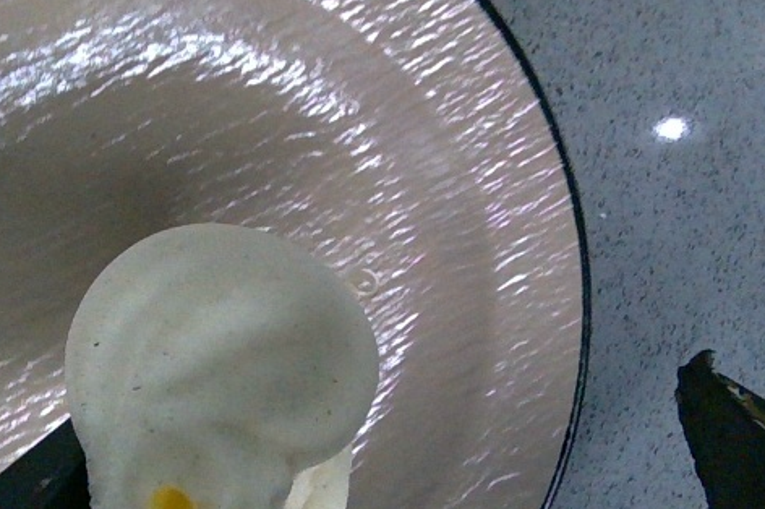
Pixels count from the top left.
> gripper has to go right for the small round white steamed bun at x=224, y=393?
no
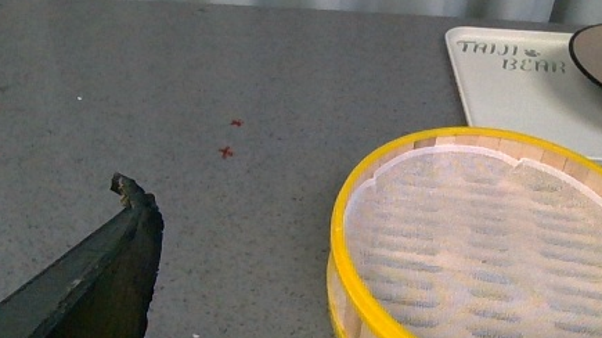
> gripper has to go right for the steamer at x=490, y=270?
yes
